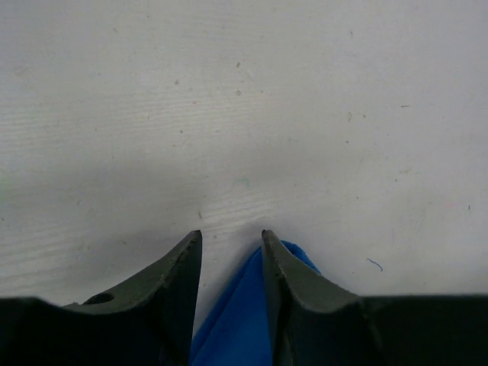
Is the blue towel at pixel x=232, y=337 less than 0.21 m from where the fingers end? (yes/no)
Yes
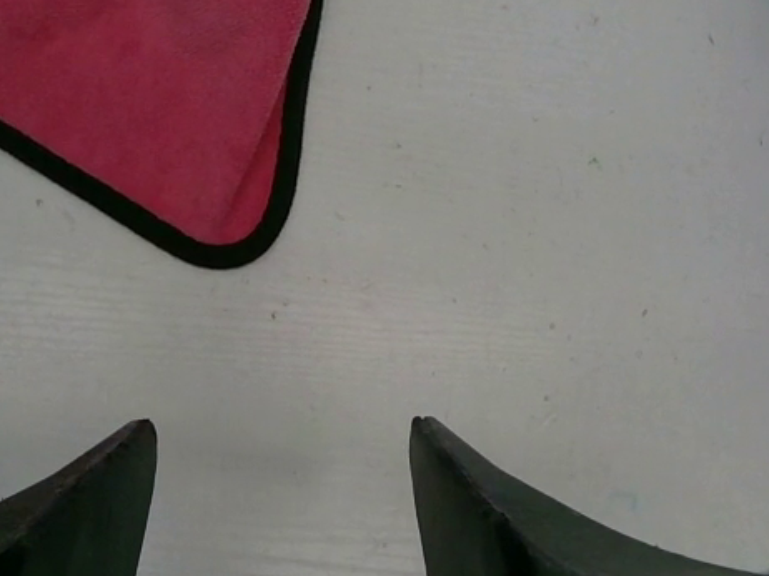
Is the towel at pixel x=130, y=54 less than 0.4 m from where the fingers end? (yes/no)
Yes
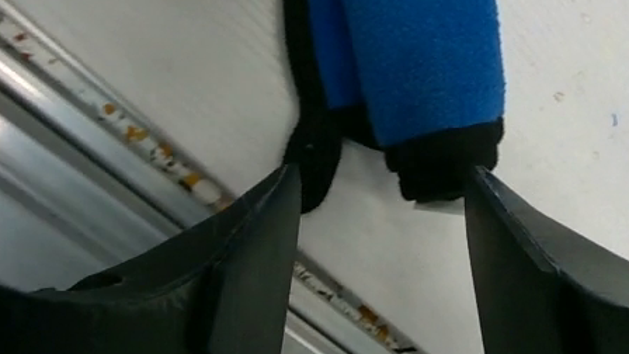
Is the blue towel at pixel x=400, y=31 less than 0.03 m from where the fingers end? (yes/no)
No
